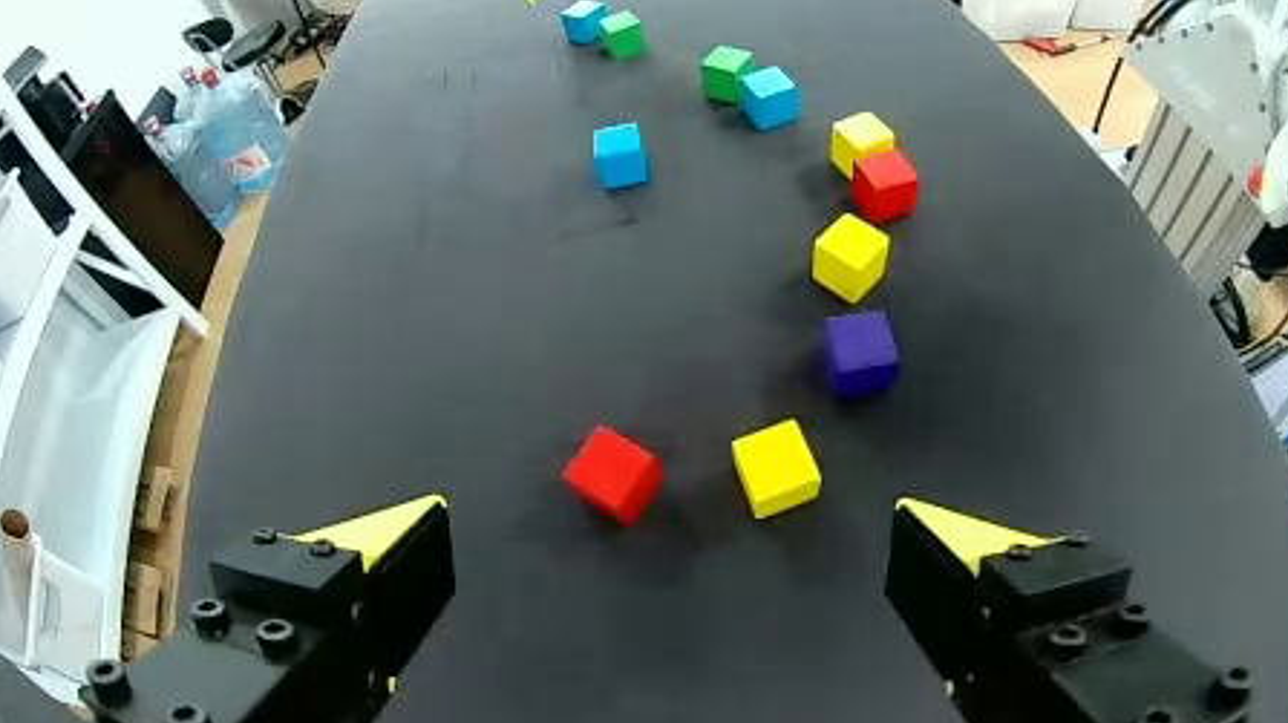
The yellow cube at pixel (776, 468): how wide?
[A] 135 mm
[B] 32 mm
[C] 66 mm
B

